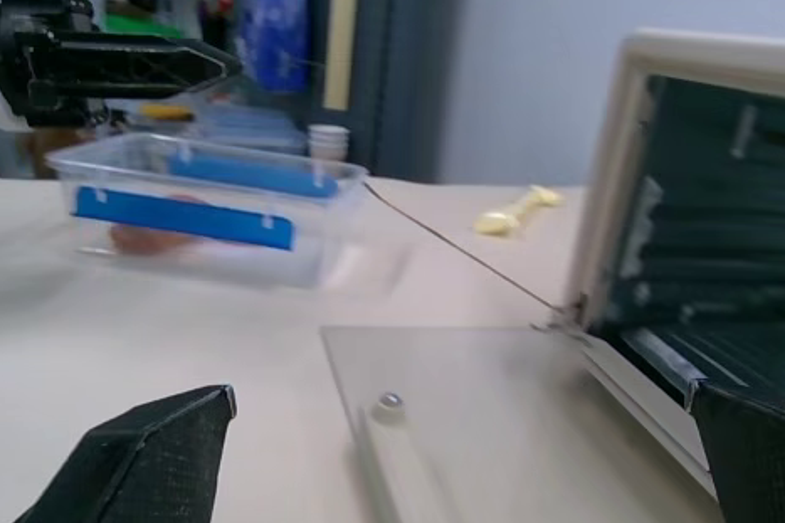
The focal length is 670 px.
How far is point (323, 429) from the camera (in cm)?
32.2
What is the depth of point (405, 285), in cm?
51.6
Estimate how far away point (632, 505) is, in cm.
28.9
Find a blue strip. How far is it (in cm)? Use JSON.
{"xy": [96, 202], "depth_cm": 41.8}
